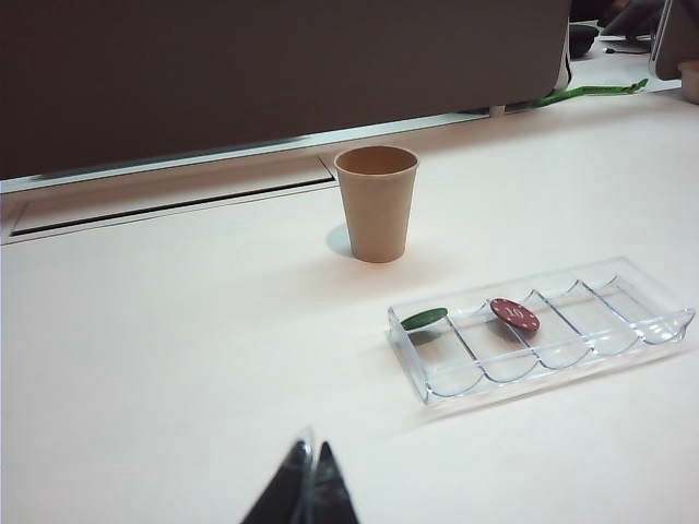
Query: Along its longest axis, how long is the paper cup? Answer in a sentence.
Result: Taking its longest dimension, the paper cup measures about 10.9 centimeters.
Query: Tell me how far into the scene the paper cup sits, measured from the camera. Answer in a sentence.
Result: Looking through the camera, the paper cup is about 41.6 centimeters away.
Query: Planning a pinch grasp on the paper cup: how wide is it? Answer in a sentence.
Result: In reality, the paper cup is 6.0 centimeters wide.
Query: Between the green chip near (x=425, y=319) and the tray near (x=644, y=317), how far is it? Answer in a sentence.
Result: The real-world distance between the tray and the green chip near (x=425, y=319) is approximately 17.0 centimeters.
Query: From this vantage point, how far off is the tray? Answer in a sentence.
Result: In camera coordinates, the tray has a depth of 37.9 centimeters.
